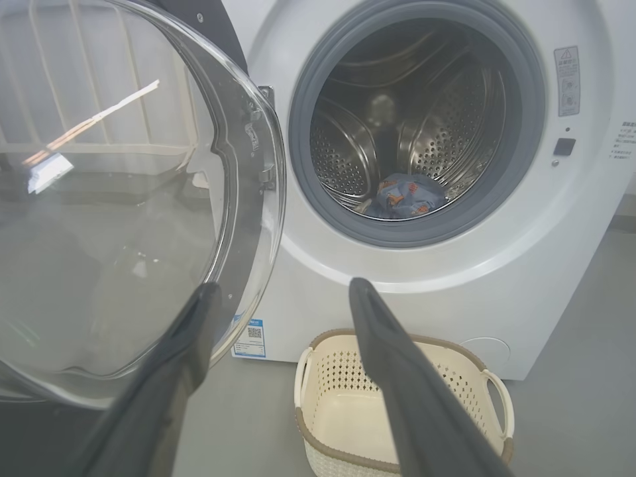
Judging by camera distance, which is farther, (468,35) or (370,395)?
(370,395)

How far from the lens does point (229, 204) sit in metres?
0.352

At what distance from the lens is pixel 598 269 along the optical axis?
40.51 inches

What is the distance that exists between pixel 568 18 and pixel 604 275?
935 mm

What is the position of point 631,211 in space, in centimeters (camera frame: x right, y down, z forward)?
(118.6, -10.4, 125.9)

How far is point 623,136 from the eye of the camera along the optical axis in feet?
1.335

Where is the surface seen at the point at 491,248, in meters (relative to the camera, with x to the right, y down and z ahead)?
(0.266, 0.016, 0.516)

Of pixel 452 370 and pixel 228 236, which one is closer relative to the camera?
pixel 228 236

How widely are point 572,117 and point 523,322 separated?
328 mm

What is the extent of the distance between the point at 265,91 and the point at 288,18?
3.44 inches

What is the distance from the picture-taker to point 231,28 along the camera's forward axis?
312 millimetres

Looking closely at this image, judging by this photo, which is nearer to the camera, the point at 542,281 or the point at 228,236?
the point at 228,236

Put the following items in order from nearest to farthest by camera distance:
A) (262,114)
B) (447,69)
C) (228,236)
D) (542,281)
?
1. (262,114)
2. (228,236)
3. (542,281)
4. (447,69)

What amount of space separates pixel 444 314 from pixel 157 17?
1.824ft

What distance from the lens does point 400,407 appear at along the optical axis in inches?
2.61

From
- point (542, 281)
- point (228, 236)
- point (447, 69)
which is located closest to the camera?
point (228, 236)

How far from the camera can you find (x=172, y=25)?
0.210 m

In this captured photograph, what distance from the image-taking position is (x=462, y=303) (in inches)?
21.65

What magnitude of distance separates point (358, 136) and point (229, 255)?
526mm

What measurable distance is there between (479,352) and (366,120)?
0.539 meters

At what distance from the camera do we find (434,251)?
529mm

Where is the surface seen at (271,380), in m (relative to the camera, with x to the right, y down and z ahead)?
(-0.093, 0.284, 0.644)

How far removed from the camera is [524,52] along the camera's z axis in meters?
0.380
